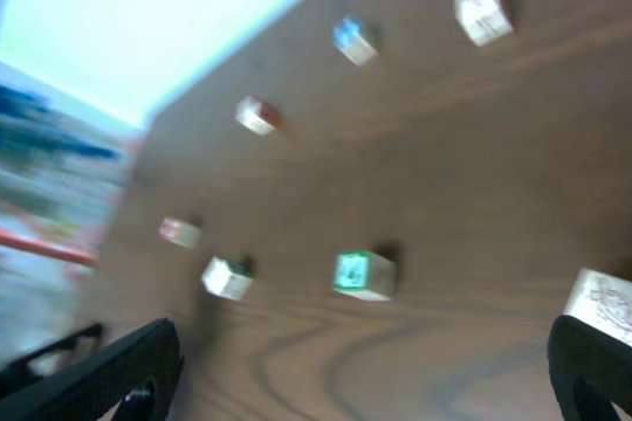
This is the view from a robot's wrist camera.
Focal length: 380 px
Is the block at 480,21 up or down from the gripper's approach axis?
up

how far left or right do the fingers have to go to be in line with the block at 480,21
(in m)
0.096 m to the right

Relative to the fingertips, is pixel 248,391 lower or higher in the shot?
lower

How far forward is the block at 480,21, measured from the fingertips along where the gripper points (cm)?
26.6 cm

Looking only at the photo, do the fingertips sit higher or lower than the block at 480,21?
lower

